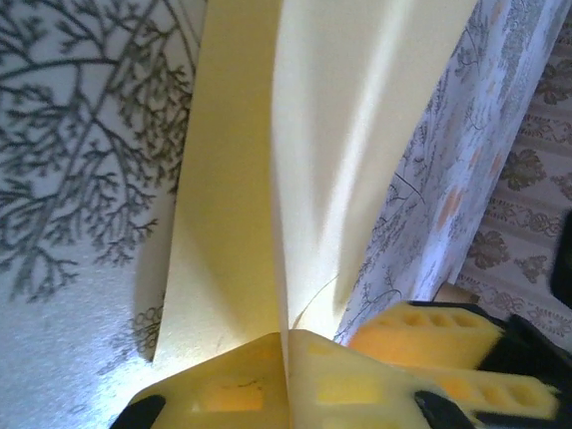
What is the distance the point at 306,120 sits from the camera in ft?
0.30

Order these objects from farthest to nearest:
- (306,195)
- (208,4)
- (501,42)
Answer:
(501,42) > (306,195) > (208,4)

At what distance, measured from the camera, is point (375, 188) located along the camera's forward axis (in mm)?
143

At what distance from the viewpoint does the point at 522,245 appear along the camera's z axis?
24.08 inches

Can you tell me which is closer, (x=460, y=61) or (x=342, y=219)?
(x=342, y=219)

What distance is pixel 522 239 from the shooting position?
611mm

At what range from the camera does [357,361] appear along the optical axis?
7.4 cm

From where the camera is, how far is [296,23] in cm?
7.5

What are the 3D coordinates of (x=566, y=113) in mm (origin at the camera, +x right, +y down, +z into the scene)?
(420, -152, 578)

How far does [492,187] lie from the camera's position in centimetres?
55.6

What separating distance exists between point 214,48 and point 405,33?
0.255ft

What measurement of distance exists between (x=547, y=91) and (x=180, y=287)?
69.3 centimetres

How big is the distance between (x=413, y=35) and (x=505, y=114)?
1.046 ft

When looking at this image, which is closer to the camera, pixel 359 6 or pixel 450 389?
pixel 359 6

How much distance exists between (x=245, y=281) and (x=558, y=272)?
147mm

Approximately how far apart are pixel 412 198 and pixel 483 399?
101mm

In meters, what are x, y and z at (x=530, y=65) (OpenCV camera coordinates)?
(0.256, -0.156, 0.402)

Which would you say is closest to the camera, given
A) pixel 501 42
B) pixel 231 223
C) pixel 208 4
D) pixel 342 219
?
pixel 208 4

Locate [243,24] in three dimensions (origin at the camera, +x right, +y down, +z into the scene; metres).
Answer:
(-0.007, -0.032, 0.065)

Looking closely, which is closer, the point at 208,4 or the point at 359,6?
the point at 208,4

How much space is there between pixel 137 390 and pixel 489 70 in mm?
260

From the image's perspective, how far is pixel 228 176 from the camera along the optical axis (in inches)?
3.00

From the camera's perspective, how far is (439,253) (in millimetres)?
358
